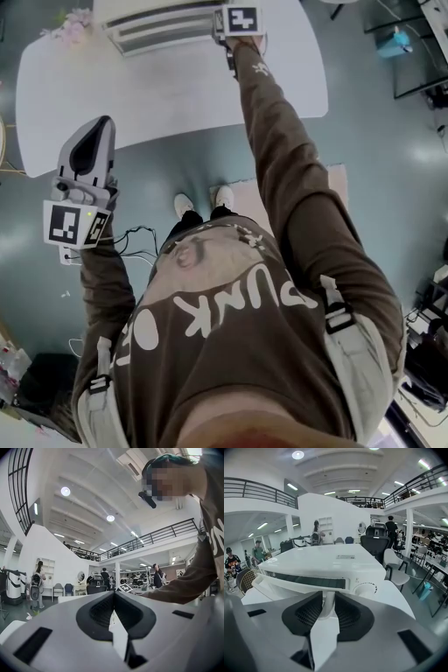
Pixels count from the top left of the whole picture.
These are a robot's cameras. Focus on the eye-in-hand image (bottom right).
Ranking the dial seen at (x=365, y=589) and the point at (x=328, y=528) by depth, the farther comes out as the point at (x=328, y=528).
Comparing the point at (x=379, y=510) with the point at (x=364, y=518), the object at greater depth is the point at (x=379, y=510).
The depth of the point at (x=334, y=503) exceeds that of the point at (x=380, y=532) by 1.8 metres.
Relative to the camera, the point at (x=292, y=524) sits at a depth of 2.7 metres.
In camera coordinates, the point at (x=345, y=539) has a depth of 3.4 metres.
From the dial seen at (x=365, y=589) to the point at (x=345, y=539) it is 3.5 metres.
